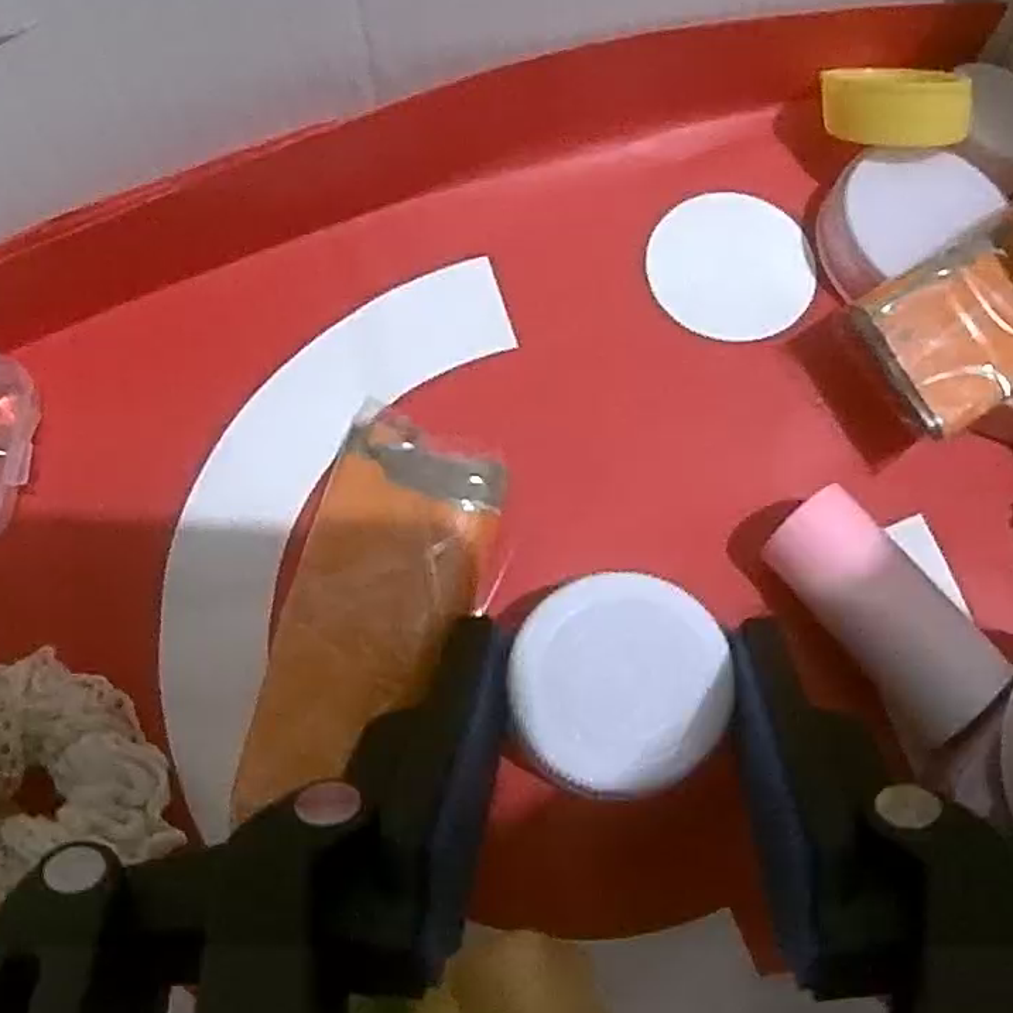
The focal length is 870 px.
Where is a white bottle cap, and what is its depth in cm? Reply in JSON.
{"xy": [893, 205], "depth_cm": 14.9}
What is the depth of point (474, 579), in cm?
12.3
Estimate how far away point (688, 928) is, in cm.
11.1
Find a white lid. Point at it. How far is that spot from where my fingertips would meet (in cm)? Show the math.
Where the fingertips would meet: at (615, 651), depth ≈ 13.1 cm
White lid: at (618, 670), depth ≈ 11.2 cm
Forward = object depth − fingertip depth = 11.2 − 13.1 = -1.9 cm
Right of the fingertips ≈ 0.0 cm
Down from the fingertips ≈ -0.2 cm
Straight-line distance = √(forward² + right² + down²) = √((-1.9)² + 0.0² + (-0.2)²) = 1.9 cm
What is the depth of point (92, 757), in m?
0.103
